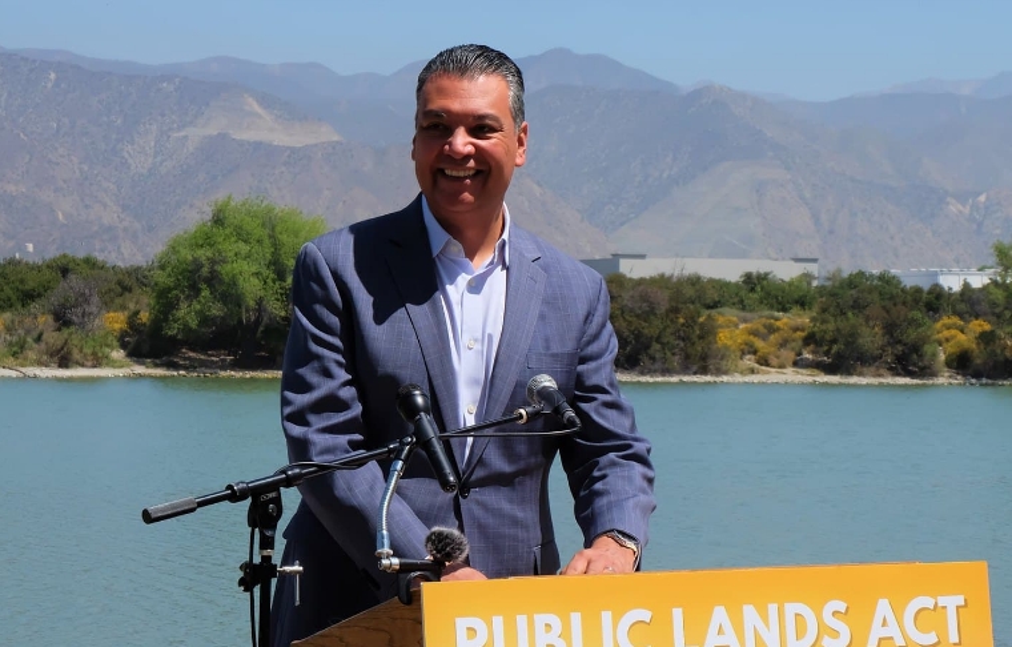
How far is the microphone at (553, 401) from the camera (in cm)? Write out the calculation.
Edge pixels: (537, 375), (571, 429)
Real size across the line of sight ≈ 10.8 cm
Size in the image = √((571 - 537)² + (429 - 375)²) = 64 px
Focal length ≈ 1590 px
Distance = focal length · real size / size in the image = 1590 · 10.8 / 64 = 268.3 cm
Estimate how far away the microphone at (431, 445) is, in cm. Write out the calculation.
Edge pixels: (408, 384), (446, 492)
Real size across the line of sight ≈ 17.9 cm
Size in the image = √((446 - 408)² + (492 - 384)²) = 114 px
Distance = focal length · real size / size in the image = 1590 · 17.9 / 114 = 249.7 cm
